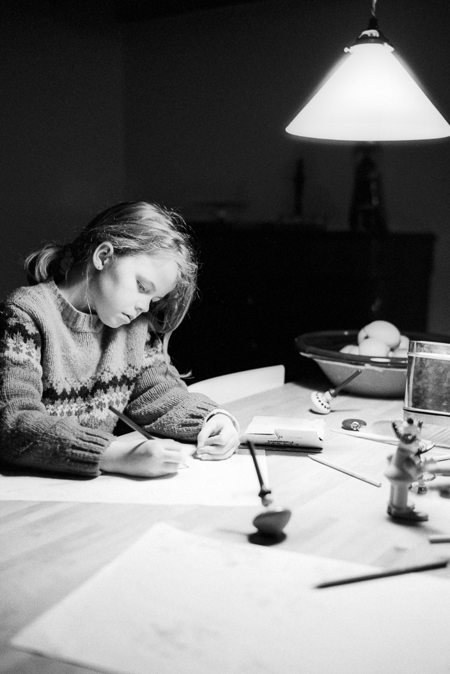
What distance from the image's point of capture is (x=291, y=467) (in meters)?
1.12

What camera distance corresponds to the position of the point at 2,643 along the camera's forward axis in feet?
1.99

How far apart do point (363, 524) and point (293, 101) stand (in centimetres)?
186

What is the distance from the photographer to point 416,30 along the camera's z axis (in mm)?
2081

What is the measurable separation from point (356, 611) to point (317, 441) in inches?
21.4

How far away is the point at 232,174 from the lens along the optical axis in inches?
101

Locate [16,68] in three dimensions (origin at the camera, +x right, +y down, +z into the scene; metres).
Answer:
(-0.88, -1.13, 2.90)

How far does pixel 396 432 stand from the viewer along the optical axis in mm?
988

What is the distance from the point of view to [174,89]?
108 inches

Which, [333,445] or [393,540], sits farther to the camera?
[333,445]

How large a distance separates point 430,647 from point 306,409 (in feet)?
2.91

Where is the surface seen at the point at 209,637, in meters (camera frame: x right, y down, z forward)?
(-0.01, 0.28, 0.62)

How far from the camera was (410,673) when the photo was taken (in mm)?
581

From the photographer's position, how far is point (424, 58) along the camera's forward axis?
2073 mm

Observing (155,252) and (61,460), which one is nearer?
(61,460)

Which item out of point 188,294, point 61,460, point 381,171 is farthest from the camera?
point 381,171

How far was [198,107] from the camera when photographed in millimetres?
2684

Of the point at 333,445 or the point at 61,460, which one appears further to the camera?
the point at 333,445

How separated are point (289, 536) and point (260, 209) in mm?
1781

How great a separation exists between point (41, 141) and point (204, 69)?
0.83 m

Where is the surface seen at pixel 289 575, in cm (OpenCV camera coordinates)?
(7, 26, 74)

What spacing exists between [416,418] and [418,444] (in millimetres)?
373

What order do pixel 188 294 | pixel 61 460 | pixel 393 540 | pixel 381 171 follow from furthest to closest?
1. pixel 381 171
2. pixel 188 294
3. pixel 61 460
4. pixel 393 540
